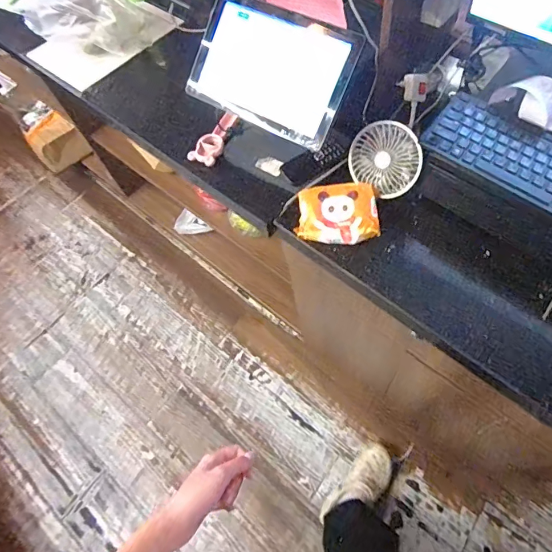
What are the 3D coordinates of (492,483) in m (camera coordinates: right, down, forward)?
(0.609, 0.567, 1.235)

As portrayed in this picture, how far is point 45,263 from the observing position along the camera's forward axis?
1706 mm

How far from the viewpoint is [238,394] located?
1.43m

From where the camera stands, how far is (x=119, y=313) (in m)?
1.58

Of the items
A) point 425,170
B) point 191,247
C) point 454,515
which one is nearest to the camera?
point 425,170

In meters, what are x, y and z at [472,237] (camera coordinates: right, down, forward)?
(0.308, -0.061, 0.637)

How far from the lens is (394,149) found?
650 millimetres

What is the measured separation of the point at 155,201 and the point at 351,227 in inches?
45.27

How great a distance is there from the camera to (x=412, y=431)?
1304 millimetres

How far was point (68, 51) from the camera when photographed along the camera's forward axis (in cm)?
89.2

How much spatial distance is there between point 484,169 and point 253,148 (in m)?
0.38

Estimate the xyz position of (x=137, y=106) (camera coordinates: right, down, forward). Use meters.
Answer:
(-0.330, -0.414, 1.026)

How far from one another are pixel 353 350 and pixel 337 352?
2.07 inches

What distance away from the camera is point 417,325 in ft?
2.18

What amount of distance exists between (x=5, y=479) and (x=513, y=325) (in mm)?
1432

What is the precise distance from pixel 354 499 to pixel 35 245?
1.41 metres

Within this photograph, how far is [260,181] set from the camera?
0.77 metres

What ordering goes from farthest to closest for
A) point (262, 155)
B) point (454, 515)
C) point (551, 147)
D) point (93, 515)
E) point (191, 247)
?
point (191, 247), point (93, 515), point (454, 515), point (262, 155), point (551, 147)

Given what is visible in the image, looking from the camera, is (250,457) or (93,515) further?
(93,515)

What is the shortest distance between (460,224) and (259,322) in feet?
3.14

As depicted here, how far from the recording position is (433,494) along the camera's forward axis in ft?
4.12

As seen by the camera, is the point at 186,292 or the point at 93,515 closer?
the point at 93,515

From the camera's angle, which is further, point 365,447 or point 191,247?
point 191,247
